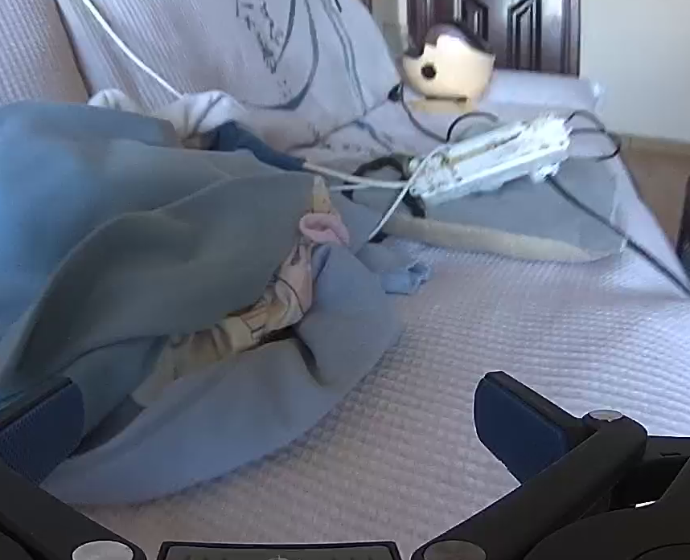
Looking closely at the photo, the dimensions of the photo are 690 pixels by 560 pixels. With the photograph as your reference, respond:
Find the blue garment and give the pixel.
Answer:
(54,227)

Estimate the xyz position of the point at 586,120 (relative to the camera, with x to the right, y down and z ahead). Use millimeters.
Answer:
(631, -399, 1422)

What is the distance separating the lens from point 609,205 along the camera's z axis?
24.97 inches

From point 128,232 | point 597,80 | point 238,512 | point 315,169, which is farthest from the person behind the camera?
point 597,80

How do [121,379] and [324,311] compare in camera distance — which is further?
[324,311]

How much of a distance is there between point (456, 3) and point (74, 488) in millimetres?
3499

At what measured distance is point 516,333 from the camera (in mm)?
452

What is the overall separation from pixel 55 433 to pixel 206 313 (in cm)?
26.8

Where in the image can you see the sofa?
(480, 363)

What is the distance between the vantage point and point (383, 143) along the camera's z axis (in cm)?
113.0

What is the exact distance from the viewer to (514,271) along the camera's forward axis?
1.884ft

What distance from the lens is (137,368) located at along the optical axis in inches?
13.94

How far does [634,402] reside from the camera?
36.5 cm

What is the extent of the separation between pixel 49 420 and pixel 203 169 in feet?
1.13

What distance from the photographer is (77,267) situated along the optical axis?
350 mm

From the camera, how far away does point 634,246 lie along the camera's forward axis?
1.938ft

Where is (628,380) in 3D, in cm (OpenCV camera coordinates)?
(19.8, 7.2, 38.2)

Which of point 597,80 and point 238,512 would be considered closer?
point 238,512

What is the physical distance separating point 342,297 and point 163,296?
0.12 m
